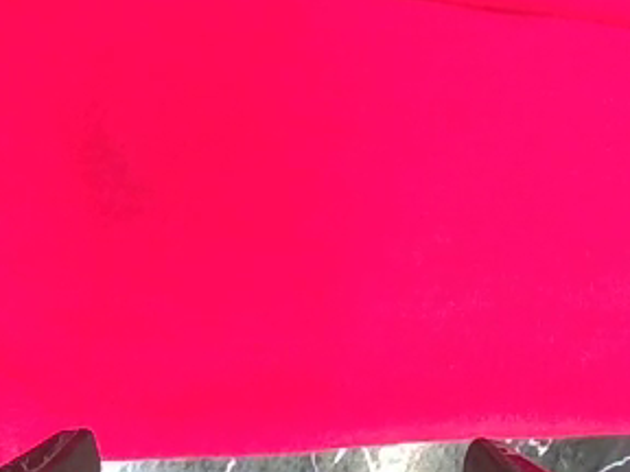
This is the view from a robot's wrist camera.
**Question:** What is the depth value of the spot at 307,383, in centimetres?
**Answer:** Maybe 21.2 centimetres.

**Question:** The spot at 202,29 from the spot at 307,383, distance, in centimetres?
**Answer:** 8.7 centimetres

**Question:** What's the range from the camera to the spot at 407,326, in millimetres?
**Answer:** Roughly 217 millimetres from the viewpoint.

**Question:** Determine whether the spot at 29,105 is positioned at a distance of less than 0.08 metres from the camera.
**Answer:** No

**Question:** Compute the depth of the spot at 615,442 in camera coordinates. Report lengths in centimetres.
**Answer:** Looks like 25.0 centimetres.

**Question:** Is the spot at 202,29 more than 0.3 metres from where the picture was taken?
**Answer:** No

